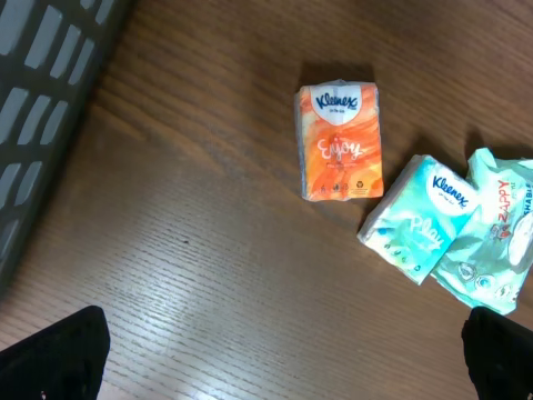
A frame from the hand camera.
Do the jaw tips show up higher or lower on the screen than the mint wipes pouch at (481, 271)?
lower
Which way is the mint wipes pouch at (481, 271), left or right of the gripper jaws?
right
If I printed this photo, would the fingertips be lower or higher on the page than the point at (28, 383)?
higher
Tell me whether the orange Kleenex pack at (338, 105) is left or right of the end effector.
right
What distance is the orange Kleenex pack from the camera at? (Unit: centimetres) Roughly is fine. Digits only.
23
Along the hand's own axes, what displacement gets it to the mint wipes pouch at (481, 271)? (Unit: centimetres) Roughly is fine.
14 right, 8 down and 13 forward
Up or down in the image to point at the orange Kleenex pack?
up
